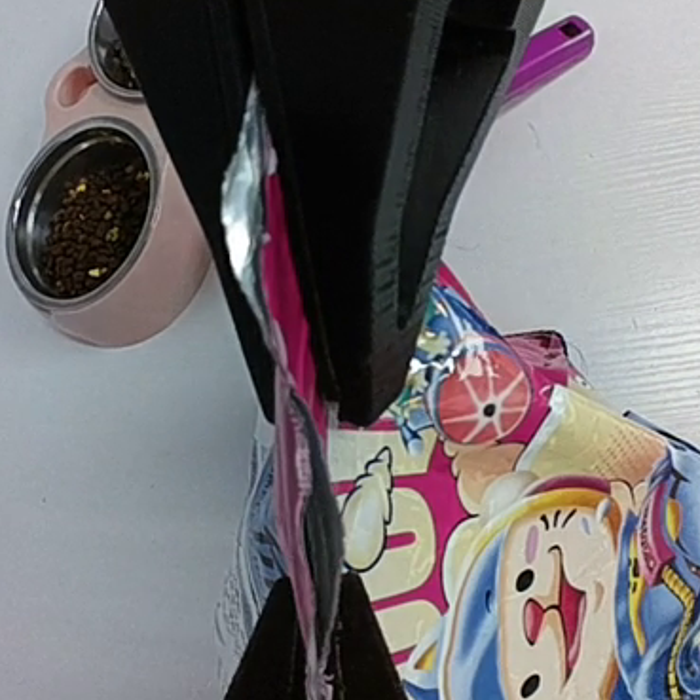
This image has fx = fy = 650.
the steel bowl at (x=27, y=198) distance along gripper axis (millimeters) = 346
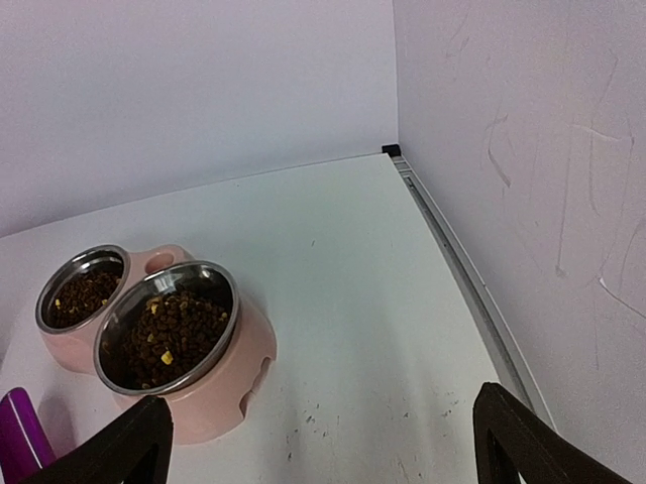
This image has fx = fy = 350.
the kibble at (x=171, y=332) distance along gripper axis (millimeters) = 145
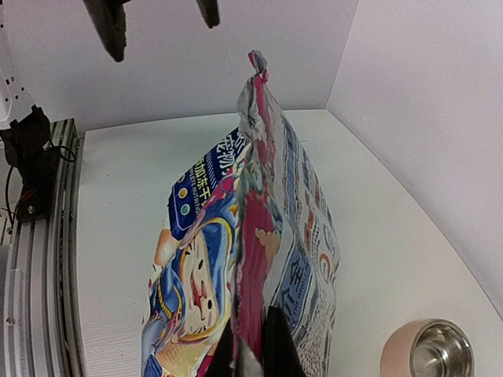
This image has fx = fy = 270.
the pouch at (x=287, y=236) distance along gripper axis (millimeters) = 52
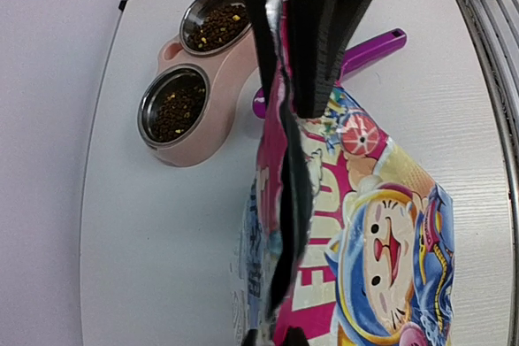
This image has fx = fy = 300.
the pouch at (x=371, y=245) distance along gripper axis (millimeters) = 53
